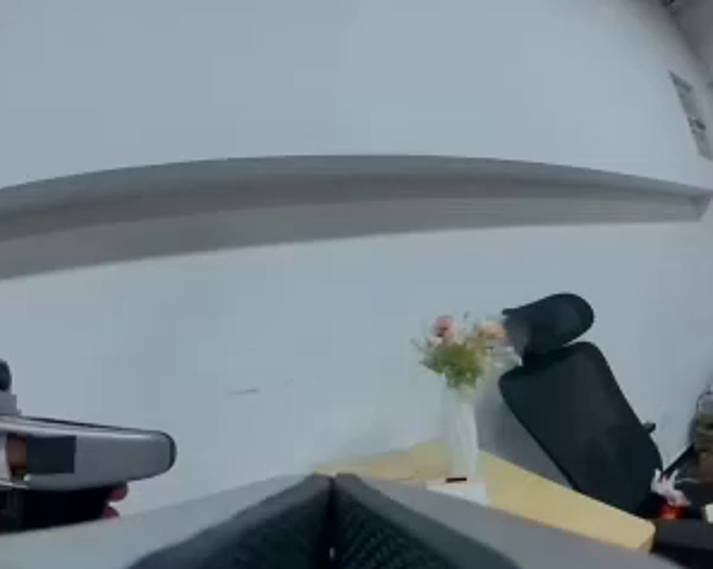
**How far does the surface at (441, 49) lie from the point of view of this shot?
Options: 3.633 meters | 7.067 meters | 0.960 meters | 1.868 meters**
0.960 meters

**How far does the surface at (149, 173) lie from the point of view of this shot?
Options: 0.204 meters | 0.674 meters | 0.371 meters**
0.674 meters

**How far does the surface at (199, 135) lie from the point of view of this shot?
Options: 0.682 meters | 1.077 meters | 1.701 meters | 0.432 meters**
0.682 meters

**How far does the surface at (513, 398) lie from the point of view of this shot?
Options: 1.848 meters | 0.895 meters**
0.895 meters

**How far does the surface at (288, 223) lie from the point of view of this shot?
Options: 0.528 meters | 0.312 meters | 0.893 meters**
0.893 meters

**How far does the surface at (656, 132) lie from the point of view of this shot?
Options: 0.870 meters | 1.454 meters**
1.454 meters

